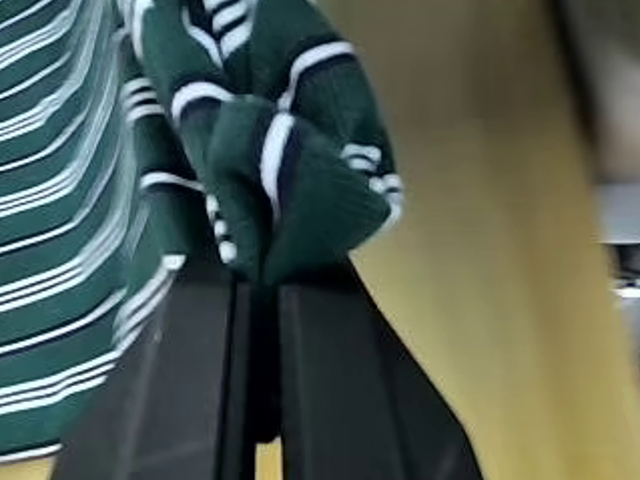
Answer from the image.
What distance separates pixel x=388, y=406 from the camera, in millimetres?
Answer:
64 millimetres
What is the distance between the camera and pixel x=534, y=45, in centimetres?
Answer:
21.9 centimetres
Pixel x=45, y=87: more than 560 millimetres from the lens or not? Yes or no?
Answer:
no
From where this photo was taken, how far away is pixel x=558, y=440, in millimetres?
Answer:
177 millimetres
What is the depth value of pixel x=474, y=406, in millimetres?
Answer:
182 millimetres
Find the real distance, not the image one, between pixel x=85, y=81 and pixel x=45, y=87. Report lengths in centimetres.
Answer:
2.1 centimetres
